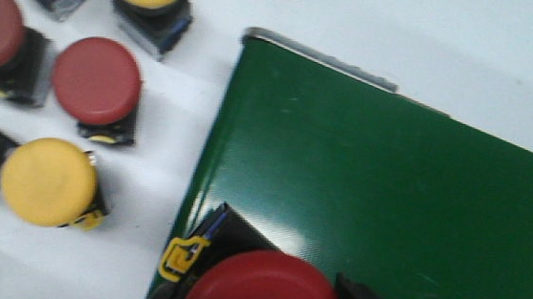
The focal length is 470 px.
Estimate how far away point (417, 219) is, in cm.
23.7
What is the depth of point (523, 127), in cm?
32.5
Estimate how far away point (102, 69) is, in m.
0.208
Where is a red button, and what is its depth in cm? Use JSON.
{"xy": [96, 76], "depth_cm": 20.8}
